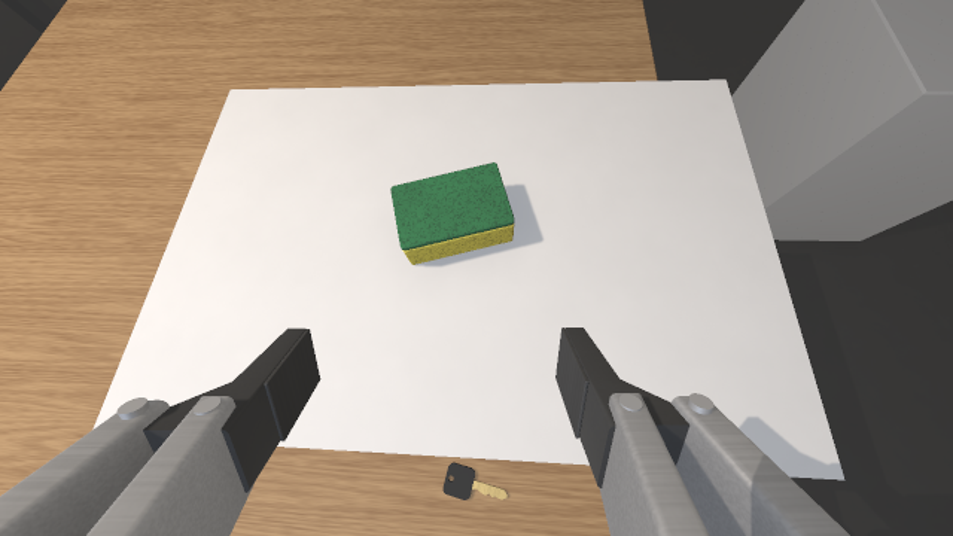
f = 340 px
Still short of the point at (x=197, y=171) after the jaws advance 40cm straight ahead?
=> No
Fingertips: closer than 60cm to the point at (x=261, y=509)?
=> Yes
gripper pushed 6cm where it points... still short of the key at (x=468, y=483)?
=> Yes
Is the point at (x=197, y=171) right of the gripper or left of it?
=> Left
up or down in the picture so the gripper points at the key at (x=468, y=483)
=> Down
